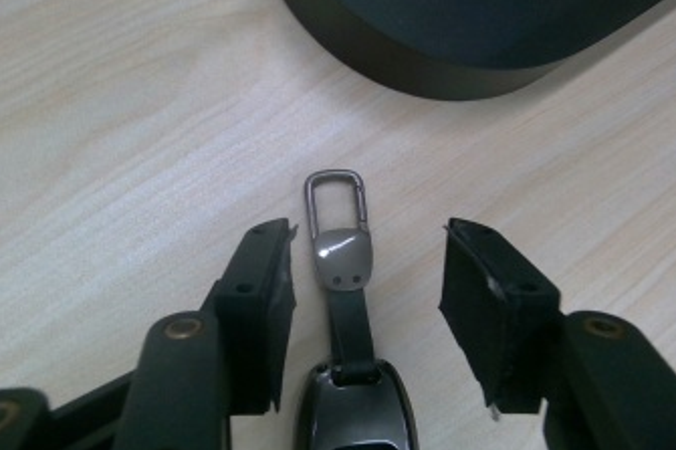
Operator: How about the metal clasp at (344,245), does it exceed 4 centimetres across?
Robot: no
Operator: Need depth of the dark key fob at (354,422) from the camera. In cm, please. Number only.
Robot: 13.1
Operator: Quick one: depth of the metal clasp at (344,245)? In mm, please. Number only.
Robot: 146
